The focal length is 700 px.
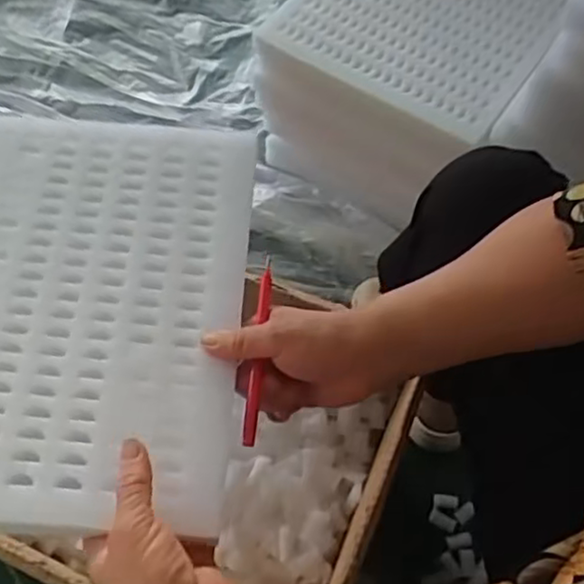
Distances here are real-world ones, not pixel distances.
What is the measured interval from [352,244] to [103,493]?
0.63 metres

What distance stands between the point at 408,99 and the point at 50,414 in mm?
600

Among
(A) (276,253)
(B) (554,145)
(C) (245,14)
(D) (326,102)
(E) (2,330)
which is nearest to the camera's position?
(E) (2,330)

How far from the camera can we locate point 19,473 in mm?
443

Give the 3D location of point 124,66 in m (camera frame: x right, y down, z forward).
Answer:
(-0.321, -0.433, 1.325)

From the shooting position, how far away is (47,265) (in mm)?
525

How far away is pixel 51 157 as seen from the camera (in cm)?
58.0

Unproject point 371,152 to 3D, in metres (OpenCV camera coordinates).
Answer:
(0.108, -0.190, 0.951)

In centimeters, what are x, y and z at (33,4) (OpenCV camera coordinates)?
(-54.8, -60.9, 145.3)

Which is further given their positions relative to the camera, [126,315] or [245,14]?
[245,14]

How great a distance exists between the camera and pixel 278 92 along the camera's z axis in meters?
1.03

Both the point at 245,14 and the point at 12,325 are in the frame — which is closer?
the point at 12,325

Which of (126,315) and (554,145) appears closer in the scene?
(126,315)

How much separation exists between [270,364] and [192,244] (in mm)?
124

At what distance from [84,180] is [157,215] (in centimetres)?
7.1

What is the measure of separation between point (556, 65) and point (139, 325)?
1.638ft

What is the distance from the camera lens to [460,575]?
2.806 ft

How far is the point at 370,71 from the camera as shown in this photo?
0.89 metres

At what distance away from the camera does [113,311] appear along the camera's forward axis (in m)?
0.51

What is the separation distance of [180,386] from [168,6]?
119.1 cm

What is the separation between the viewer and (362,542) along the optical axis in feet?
1.84

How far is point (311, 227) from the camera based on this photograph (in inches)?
39.94

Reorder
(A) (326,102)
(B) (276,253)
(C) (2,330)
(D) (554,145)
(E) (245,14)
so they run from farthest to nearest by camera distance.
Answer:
(E) (245,14), (B) (276,253), (A) (326,102), (D) (554,145), (C) (2,330)
